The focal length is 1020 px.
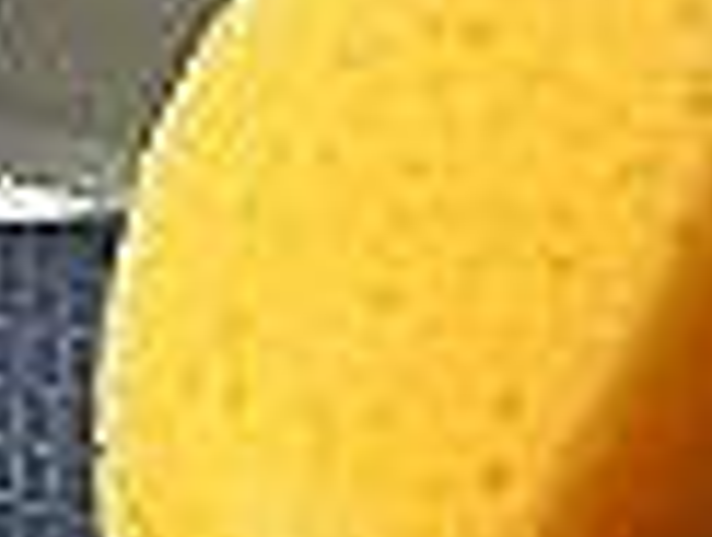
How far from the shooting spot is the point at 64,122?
624mm

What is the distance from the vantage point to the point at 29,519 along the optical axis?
895 millimetres

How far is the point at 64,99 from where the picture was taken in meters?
0.61

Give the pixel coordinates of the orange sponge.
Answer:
(577,250)

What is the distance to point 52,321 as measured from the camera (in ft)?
2.90

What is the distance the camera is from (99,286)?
854 millimetres
